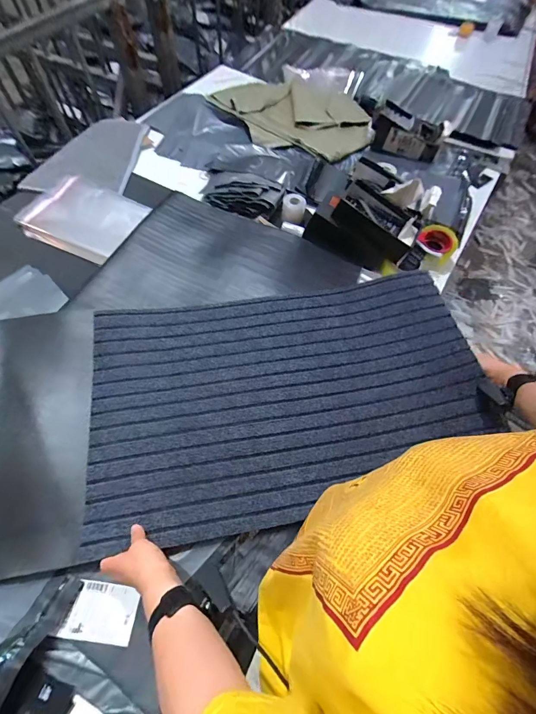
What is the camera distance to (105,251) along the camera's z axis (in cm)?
90.8

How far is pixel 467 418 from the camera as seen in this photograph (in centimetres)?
64.2

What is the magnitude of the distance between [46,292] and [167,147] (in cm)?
70.6

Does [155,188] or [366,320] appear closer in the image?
[366,320]

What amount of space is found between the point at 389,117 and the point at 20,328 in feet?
3.87

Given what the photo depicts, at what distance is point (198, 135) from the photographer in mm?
1194

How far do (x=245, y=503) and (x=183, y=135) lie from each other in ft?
3.92

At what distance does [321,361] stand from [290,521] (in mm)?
330

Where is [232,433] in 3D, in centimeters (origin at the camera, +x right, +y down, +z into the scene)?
(-7.0, 15.3, 66.0)

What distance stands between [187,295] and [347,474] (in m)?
0.56

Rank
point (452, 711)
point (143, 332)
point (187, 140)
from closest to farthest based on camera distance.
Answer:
point (452, 711) < point (143, 332) < point (187, 140)

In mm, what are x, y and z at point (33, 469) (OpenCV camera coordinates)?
(-428, 205, 607)

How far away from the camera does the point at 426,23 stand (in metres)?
1.41

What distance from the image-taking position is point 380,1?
154.9 centimetres

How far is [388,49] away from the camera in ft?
5.08

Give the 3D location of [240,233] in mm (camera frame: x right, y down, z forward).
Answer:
(-77, -347, 936)

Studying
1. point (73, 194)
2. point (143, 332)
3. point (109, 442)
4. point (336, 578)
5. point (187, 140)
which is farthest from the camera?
point (187, 140)

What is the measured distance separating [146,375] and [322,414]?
1.247 feet

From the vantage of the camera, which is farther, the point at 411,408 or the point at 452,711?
the point at 411,408

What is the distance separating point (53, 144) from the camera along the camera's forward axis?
2.03 m

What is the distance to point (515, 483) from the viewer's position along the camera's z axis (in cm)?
23.7

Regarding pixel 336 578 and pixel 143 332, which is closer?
pixel 336 578

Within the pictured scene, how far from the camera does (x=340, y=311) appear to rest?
80.0 cm
